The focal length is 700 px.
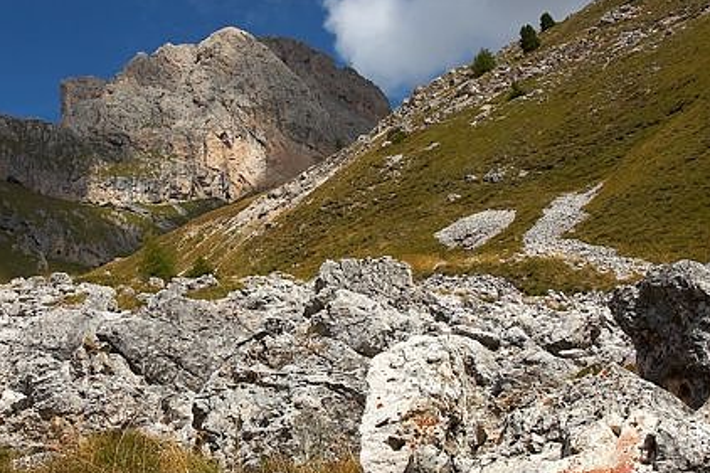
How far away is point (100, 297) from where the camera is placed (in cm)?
2970

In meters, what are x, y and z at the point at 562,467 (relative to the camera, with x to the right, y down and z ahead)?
(1.34, 1.52, 4.83)

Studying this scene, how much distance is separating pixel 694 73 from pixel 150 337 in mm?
66313

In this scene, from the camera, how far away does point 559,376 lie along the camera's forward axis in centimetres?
912

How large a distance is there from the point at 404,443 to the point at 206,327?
9.97 metres

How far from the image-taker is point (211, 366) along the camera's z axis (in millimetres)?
14225

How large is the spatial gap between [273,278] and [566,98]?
59.6m

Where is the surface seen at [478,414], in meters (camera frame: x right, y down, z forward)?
(1.28, 1.92, 7.78)

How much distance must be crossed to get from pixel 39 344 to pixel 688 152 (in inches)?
1983

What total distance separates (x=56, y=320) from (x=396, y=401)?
44.2 ft

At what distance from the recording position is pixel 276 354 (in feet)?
37.5

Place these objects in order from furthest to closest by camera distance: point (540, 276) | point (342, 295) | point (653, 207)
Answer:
point (653, 207) > point (540, 276) > point (342, 295)

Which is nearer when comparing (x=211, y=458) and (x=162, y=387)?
(x=211, y=458)

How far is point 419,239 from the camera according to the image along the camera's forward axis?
6171cm

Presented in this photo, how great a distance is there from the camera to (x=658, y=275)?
36.2ft

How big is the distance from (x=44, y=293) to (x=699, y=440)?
3802cm

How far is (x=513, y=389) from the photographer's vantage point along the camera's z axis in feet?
28.6

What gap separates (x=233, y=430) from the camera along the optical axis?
8.93m

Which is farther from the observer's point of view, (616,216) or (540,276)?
(616,216)

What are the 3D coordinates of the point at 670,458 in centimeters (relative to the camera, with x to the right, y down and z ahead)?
(191, 136, 455)

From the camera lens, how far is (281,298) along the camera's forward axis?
22.3 m

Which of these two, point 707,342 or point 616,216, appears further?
point 616,216

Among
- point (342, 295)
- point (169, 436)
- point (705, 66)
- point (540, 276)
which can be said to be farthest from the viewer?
point (705, 66)
